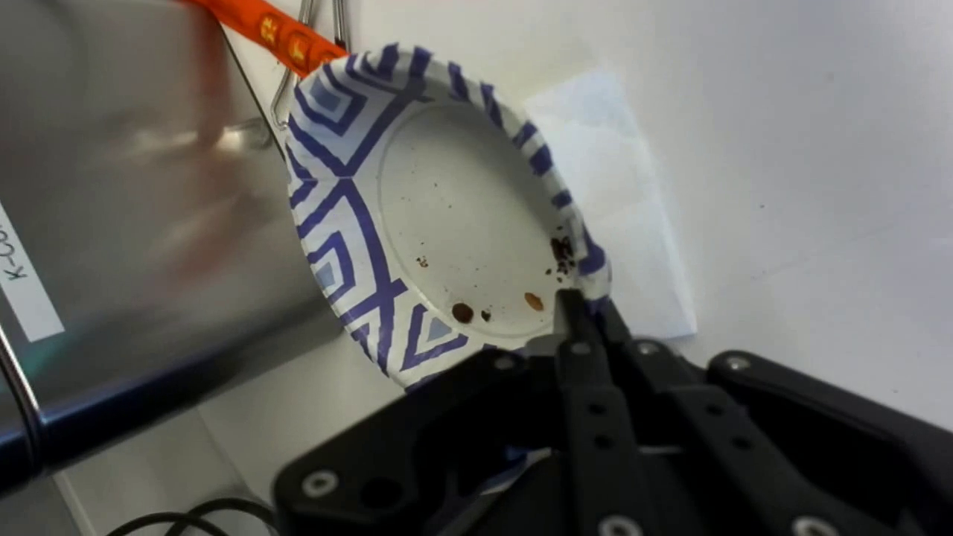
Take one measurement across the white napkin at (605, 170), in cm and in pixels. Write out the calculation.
Actual size ~ 12.7 cm
Edge pixels: (565, 80), (680, 335)
Apparent size = sqrt((680 - 565)**2 + (335 - 80)**2) = 280 px
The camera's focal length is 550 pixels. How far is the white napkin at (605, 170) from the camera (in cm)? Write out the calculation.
Depth = focal length * actual size / apparent size = 550 * 12.7 / 280 = 24.9 cm
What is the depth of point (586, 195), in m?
0.256
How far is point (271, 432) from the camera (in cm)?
46.5
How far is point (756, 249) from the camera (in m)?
0.225
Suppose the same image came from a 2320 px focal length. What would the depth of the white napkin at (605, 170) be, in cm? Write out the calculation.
Depth = focal length * actual size / apparent size = 2320 * 12.7 / 280 = 105.2 cm
